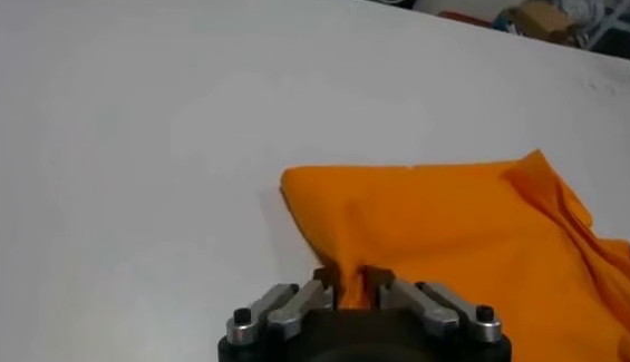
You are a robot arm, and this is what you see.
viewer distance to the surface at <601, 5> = 210.2 cm
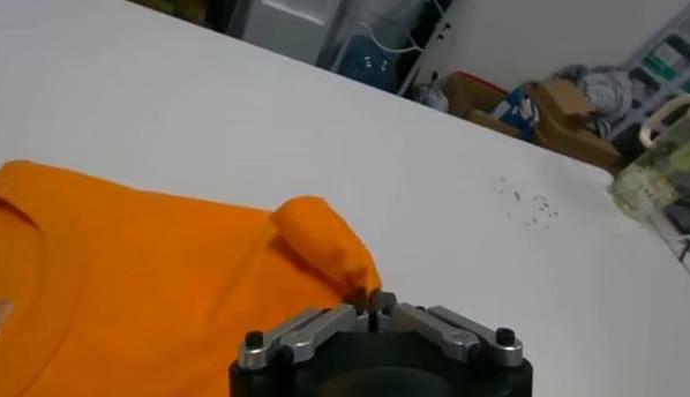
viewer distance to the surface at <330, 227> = 26.7 cm
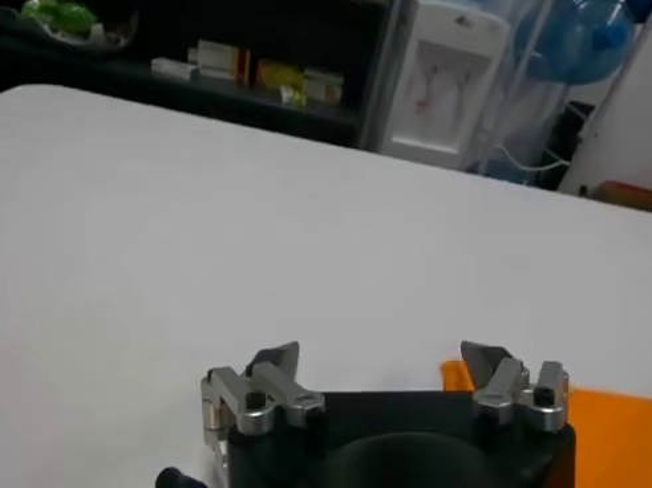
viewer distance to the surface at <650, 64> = 162.4 cm
